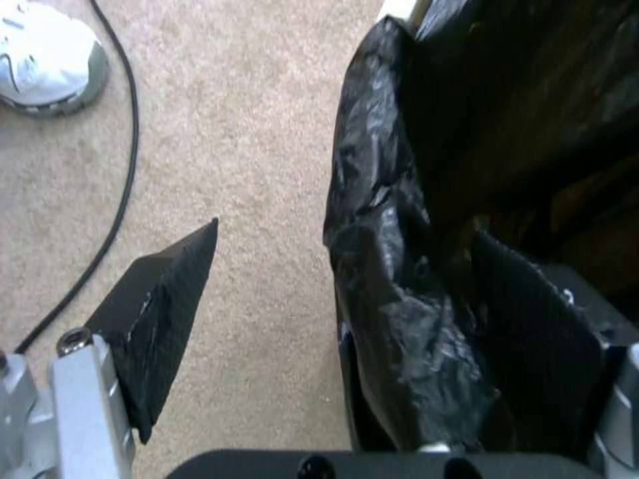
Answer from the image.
> What's the depth of the point at [271, 320] in this frame?
a: 214 millimetres
b: 357 millimetres
c: 597 millimetres
d: 997 millimetres
b
> Next: the point at [84, 189] or the point at [125, 45], which is closer to the camera?
a: the point at [84, 189]
b: the point at [125, 45]
a
> What is the depth value of the point at [201, 388]?
a: 1573 millimetres
b: 337 millimetres
c: 941 millimetres
d: 563 millimetres
b
> From the camera's point of view, is the point at [163, 429] more than 630 millimetres away?
a: No
b: Yes
a
> How far are the point at [96, 175] and the point at [271, 320] from each other?
a: 253 millimetres
b: 356 millimetres
a
> Depth of the point at [96, 175] from the viewer?
a: 389 millimetres
b: 181 millimetres
a
